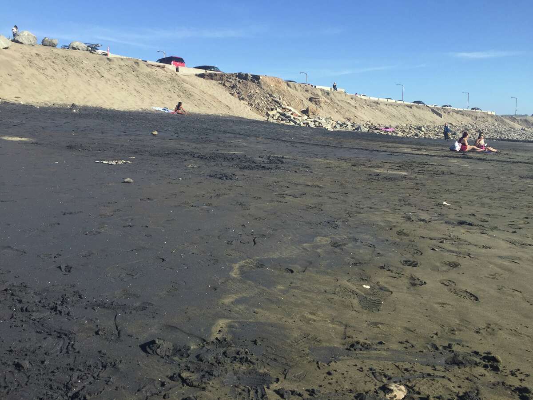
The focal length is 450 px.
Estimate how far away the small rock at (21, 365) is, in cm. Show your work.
Opposite edges: (14, 365), (30, 364)
Physical span ≈ 10.0 cm
Span in pixels = √((30 - 14)² + (365 - 364)²) = 16 px
Distance = focal length × physical span / span in pixels = 450 × 10.0 / 16 = 281.2 cm
